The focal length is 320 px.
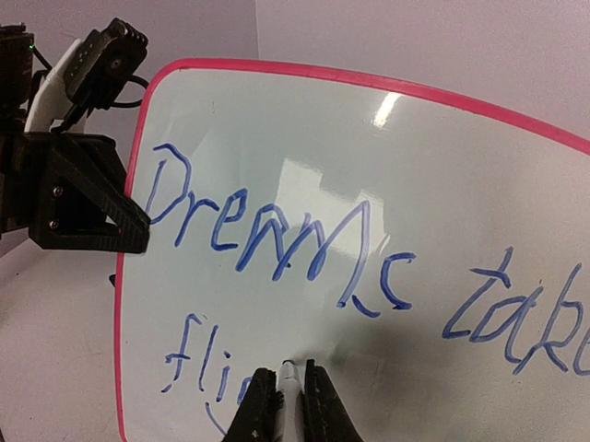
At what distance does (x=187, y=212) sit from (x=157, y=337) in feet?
0.257

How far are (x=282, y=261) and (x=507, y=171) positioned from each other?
9.8 centimetres

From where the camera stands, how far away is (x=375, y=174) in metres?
0.117

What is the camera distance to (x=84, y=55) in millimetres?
138

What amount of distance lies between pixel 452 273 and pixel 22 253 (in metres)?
0.600

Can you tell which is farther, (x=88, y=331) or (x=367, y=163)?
(x=88, y=331)

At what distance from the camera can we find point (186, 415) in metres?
0.164

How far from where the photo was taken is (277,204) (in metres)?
0.133

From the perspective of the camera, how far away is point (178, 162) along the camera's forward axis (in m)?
0.151

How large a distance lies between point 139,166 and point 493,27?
0.475 m

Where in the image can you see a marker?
[291,381]

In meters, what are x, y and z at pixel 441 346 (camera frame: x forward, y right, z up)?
(0.111, 0.061, -0.050)

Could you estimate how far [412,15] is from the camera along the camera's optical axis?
40.1 centimetres

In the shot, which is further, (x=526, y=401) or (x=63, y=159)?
(x=63, y=159)

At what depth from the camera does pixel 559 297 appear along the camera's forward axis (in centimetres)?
9.2

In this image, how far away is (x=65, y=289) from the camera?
0.362m

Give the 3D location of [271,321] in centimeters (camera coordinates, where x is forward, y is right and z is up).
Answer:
(13.7, -0.7, -4.5)

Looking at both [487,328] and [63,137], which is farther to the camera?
[63,137]
